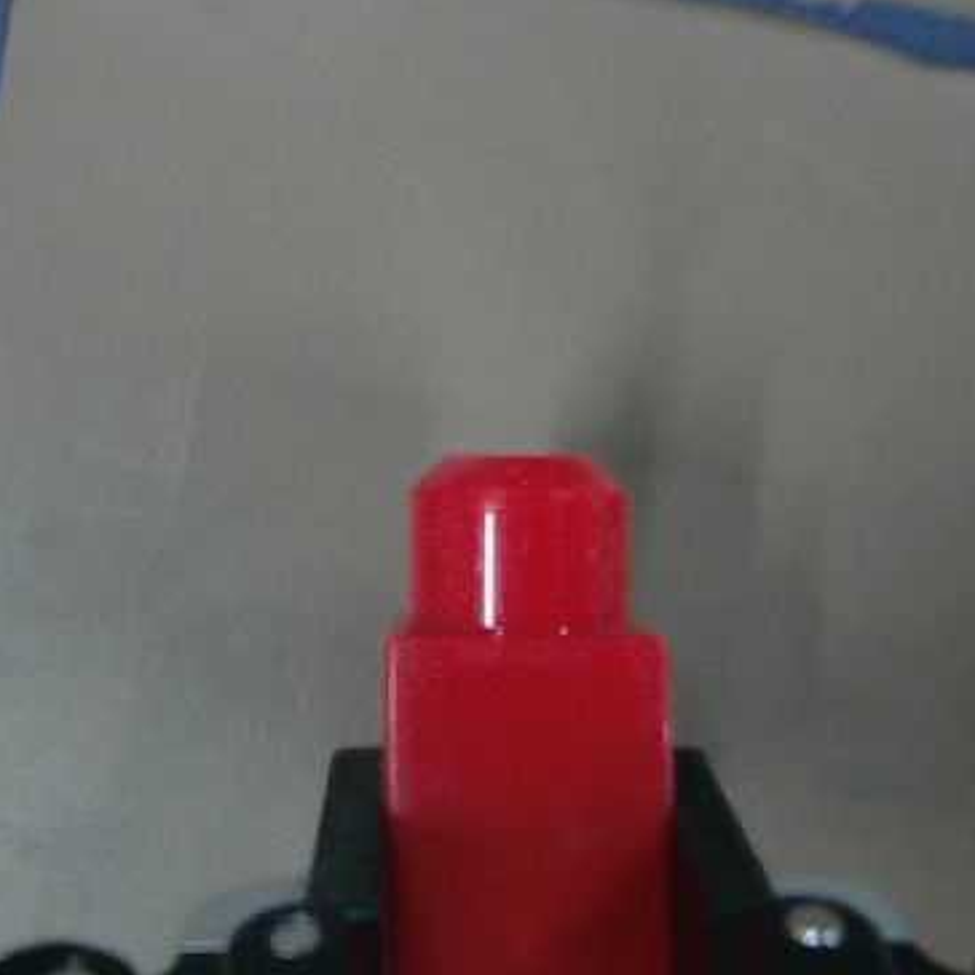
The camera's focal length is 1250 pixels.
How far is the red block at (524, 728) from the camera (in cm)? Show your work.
True size ≈ 3.1 cm
Edges: (387, 728), (668, 728)
Size in pixels = 668 - 387 = 281 px
Depth = focal length × true size / size in pixels = 1250 × 3.1 / 281 = 13.8 cm
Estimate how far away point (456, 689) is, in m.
0.139
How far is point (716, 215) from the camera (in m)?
0.192
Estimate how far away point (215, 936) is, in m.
0.111
